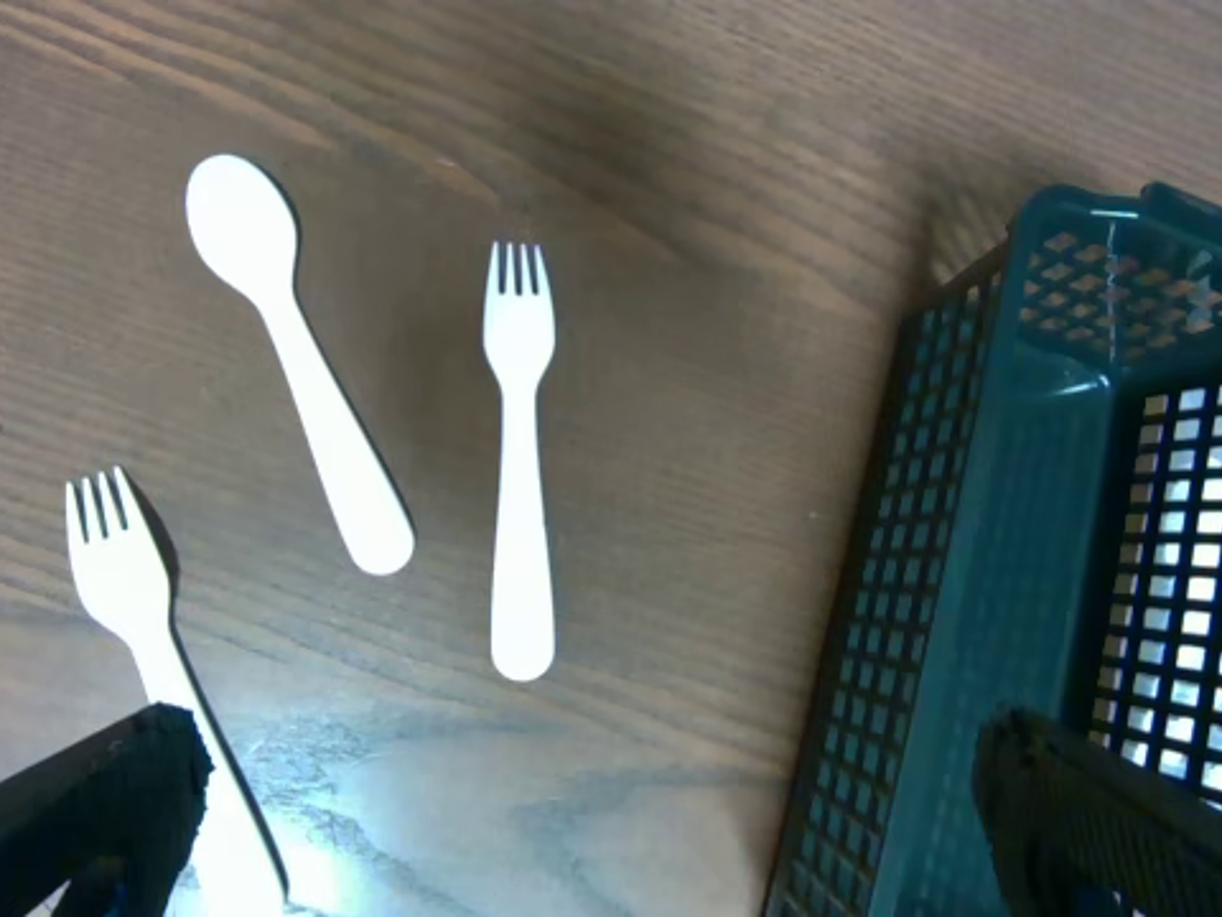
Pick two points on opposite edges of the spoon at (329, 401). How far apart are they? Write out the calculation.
Physical span ≈ 16.0 cm
Edge pixels: (208, 158), (408, 559)
Span in the image = √((408 − 208)² + (559 − 158)²) = 448 px
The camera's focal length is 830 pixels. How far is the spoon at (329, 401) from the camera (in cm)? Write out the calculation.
Depth = focal length × physical span ÷ span in the image = 830 × 16.0 ÷ 448 = 29.6 cm
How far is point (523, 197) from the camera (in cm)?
31.4
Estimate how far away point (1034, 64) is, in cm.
36.3
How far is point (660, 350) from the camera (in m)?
0.32
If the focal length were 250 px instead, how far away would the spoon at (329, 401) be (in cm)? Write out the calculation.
Depth = focal length × physical span ÷ span in the image = 250 × 16.0 ÷ 448 = 8.9 cm
